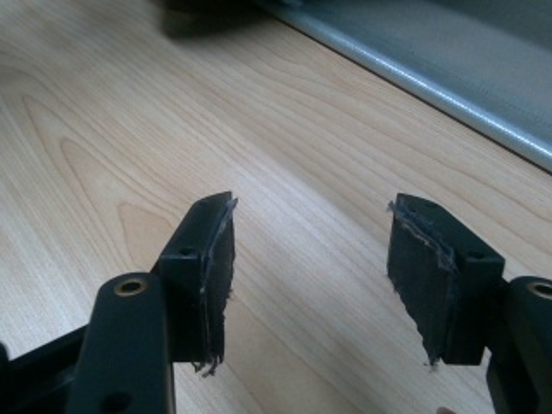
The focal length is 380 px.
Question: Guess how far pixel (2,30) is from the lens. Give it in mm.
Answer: 254 mm

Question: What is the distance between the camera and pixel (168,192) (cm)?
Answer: 17.9 cm

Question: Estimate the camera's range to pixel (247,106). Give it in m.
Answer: 0.208 m

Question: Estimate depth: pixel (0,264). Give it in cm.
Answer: 16.2 cm

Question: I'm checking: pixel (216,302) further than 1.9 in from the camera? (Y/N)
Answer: Y

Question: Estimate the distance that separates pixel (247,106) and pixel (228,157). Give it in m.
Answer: 0.037 m

